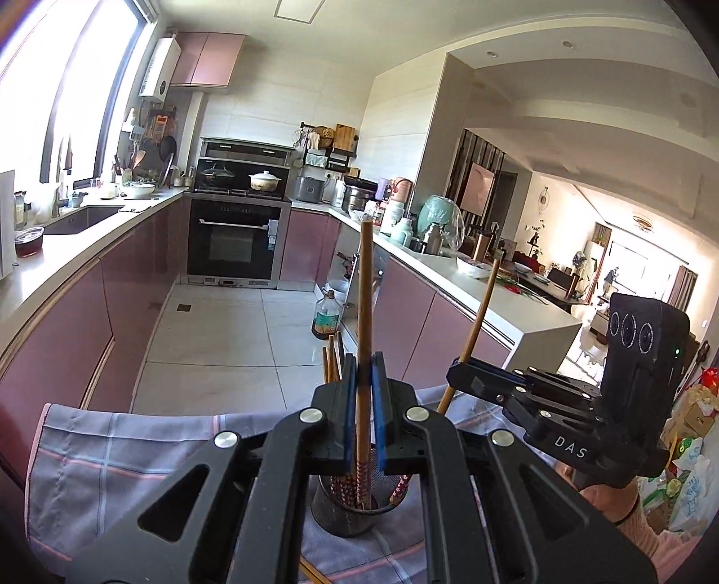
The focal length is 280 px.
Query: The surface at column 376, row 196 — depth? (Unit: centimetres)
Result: approximately 197 cm
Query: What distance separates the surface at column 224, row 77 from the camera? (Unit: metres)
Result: approximately 1.60 m
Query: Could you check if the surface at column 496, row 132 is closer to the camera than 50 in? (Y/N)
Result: N
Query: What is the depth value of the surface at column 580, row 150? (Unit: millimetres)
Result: approximately 2294 mm
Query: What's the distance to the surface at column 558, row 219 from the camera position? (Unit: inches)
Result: approximately 162 in
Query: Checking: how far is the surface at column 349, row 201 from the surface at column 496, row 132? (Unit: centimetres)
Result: approximately 252 cm
